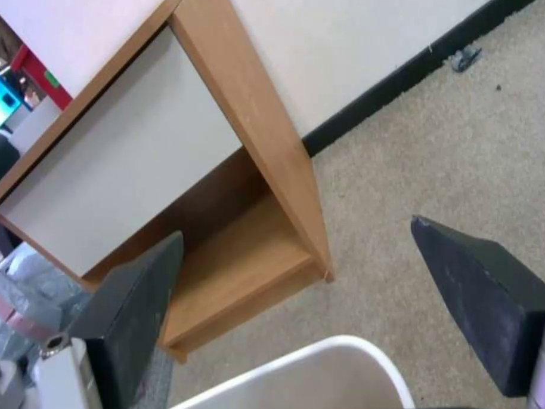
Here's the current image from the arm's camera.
In terms of depth, which comes first from the camera: pixel (158, 156) or pixel (461, 7)? Answer in a sentence. It looks like pixel (158, 156) is nearer.
In terms of depth, which comes first from the camera: pixel (43, 216) or pixel (205, 65)? Answer in a sentence. It looks like pixel (205, 65) is nearer.
In terms of depth, which comes first from the camera: pixel (341, 167) or pixel (284, 189)? Answer in a sentence. It looks like pixel (284, 189) is nearer.
